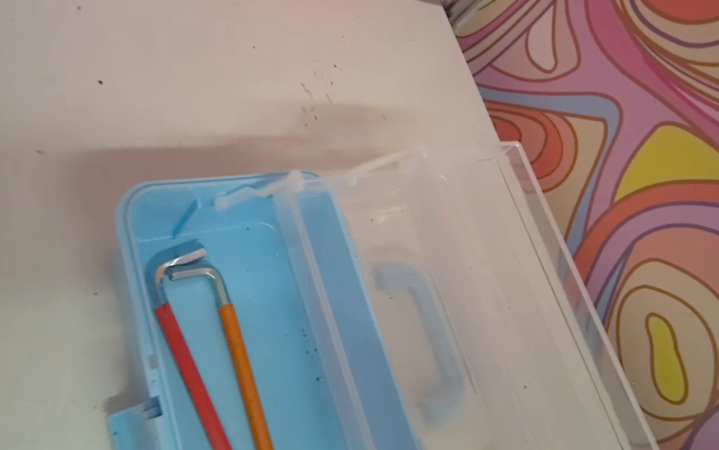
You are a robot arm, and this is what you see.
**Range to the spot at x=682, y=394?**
0.600 meters.

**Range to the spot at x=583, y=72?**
0.651 meters.

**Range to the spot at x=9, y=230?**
0.242 meters.

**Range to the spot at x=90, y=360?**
0.247 meters.

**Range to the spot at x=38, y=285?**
0.242 meters.

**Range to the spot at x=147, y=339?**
0.211 meters.

